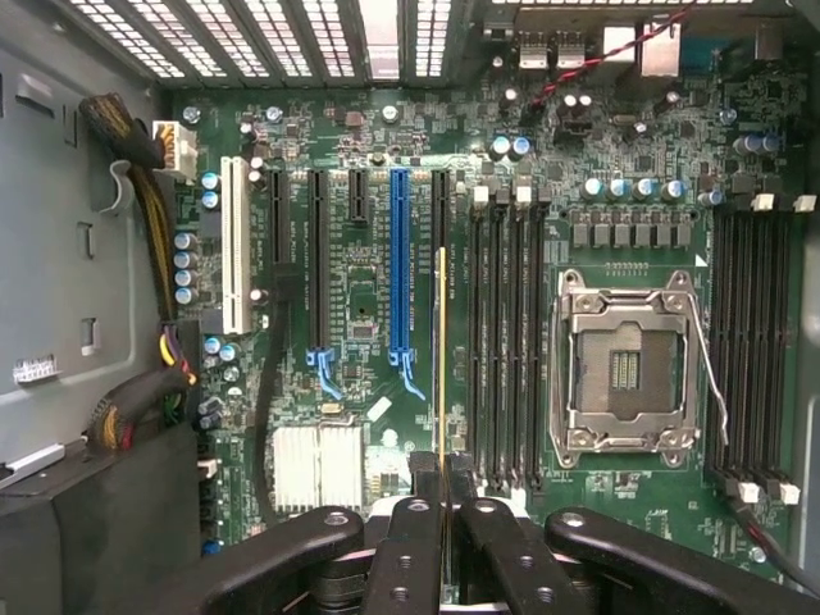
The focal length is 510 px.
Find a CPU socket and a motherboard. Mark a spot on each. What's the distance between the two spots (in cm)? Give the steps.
CPU socket: pixel (624, 355), depth ~ 25.8 cm
Motherboard: pixel (488, 281), depth ~ 25.6 cm
Gap across the image ~ 8.0 cm
Depth gap = 25.8 - 25.6 = 0.2 cm
Straight-line distance = sqrt(gap across the image**2 + depth gap**2) = sqrt(8.0**2 + 0.2**2) = 8.0 cm
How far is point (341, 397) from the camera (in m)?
0.246
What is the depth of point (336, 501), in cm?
25.8
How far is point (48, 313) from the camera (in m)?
0.178
